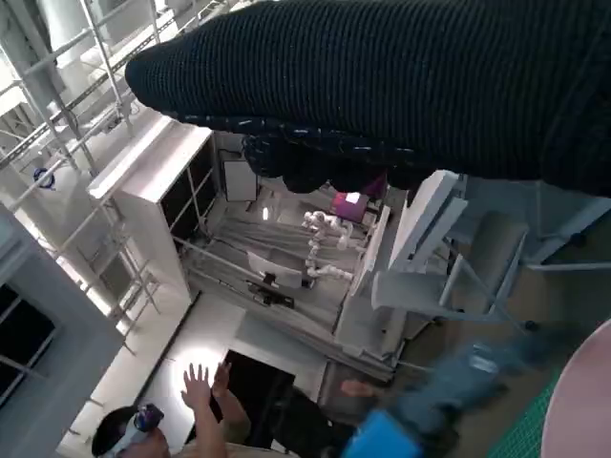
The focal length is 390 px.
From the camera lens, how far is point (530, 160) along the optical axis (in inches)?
2.53

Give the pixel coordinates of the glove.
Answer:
[400, 86]

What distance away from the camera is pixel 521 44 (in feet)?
0.19

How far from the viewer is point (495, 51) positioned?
60mm

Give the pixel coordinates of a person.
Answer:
(209, 426)
